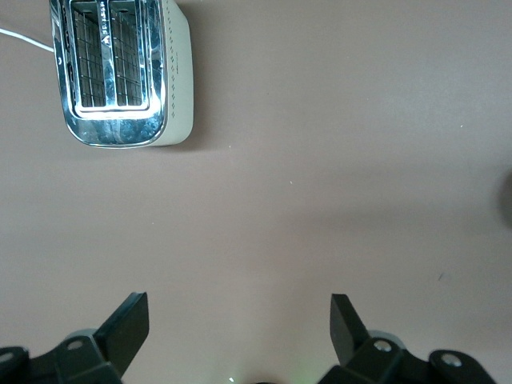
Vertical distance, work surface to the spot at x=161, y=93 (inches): 6.9
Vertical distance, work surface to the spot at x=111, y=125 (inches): 6.6
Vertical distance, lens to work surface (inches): 24.3
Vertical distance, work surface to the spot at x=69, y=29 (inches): 6.2
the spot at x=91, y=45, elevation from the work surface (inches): 4.9
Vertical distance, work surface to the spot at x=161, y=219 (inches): 0.0
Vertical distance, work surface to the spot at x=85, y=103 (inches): 6.0
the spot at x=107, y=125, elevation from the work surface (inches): 6.6
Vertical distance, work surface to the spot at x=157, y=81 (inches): 6.9
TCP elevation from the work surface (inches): 18.3
